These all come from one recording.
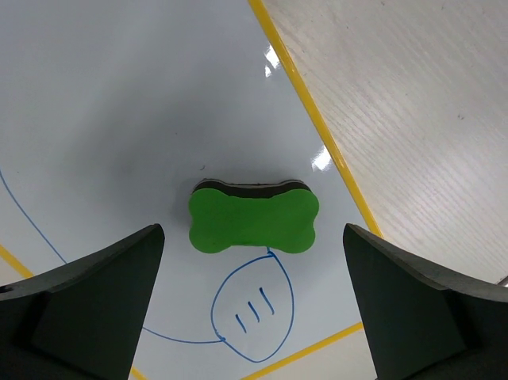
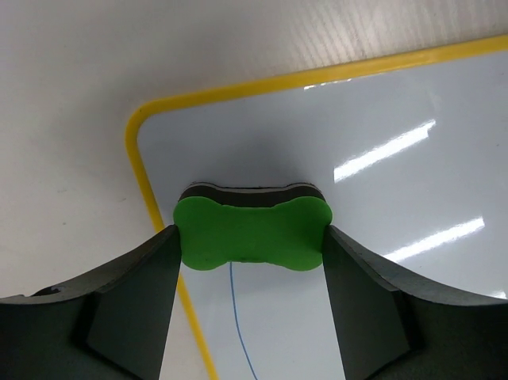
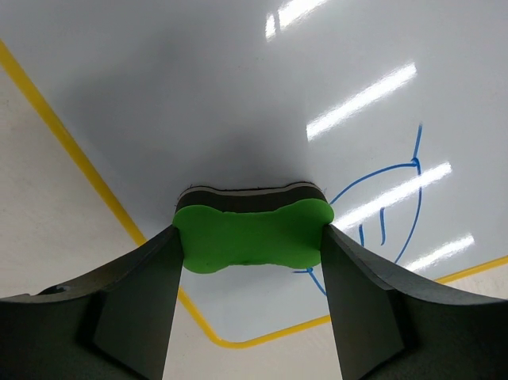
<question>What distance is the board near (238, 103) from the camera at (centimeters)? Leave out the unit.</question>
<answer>12.9</answer>
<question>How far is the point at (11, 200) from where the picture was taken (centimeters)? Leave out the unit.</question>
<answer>14.2</answer>
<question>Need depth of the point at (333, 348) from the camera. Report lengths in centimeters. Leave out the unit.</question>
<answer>21.8</answer>
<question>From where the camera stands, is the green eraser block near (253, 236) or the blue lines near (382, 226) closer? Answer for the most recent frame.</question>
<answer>green eraser block</answer>
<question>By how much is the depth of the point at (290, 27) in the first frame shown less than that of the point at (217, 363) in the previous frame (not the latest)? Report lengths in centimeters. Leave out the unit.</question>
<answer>5.5</answer>
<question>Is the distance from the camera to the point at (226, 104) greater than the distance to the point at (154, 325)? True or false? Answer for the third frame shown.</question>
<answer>true</answer>
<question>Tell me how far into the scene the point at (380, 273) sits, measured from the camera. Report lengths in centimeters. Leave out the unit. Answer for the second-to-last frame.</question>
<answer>8.8</answer>
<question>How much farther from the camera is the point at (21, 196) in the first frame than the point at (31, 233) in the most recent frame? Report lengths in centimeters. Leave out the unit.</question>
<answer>3.0</answer>
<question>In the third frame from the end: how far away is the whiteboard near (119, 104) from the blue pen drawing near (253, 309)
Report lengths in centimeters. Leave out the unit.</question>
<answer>15.9</answer>
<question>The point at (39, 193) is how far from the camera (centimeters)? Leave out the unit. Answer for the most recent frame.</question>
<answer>14.2</answer>
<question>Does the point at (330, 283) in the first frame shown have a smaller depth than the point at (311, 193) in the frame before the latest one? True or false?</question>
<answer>false</answer>
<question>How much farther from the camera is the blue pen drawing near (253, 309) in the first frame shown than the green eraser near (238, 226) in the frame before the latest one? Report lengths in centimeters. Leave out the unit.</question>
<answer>8.1</answer>
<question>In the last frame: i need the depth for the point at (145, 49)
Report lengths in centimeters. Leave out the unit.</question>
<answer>11.6</answer>
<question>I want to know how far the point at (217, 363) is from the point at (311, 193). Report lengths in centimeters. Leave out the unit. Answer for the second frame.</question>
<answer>14.6</answer>
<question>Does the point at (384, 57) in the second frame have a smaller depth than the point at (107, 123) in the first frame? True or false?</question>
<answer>true</answer>
